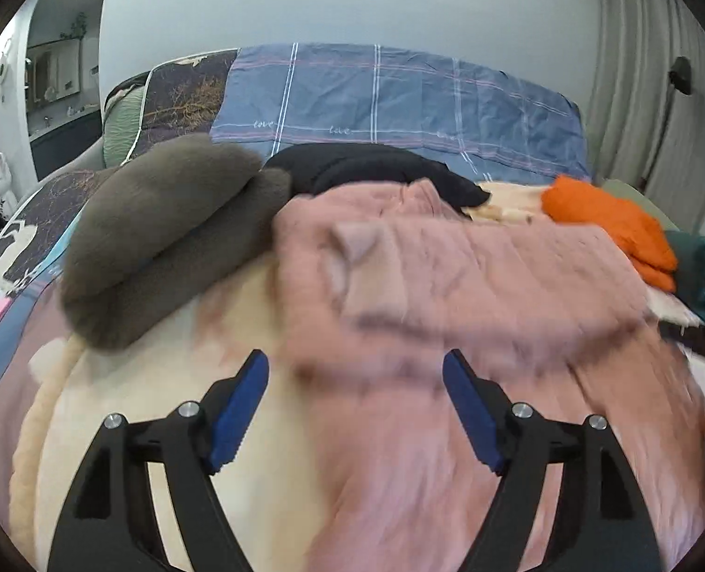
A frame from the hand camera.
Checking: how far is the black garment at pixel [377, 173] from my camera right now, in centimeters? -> Roughly 28.6 centimeters from the viewpoint.
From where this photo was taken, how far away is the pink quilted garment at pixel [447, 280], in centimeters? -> That's 19.6 centimeters.
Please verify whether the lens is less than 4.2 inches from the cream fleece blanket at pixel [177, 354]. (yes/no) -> no
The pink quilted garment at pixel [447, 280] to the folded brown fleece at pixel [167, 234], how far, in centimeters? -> About 22.9 centimeters.
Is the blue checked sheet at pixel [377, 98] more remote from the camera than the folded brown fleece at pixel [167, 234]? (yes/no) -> yes
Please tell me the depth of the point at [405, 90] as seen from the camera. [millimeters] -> The point at [405, 90] sits about 834 millimeters away.
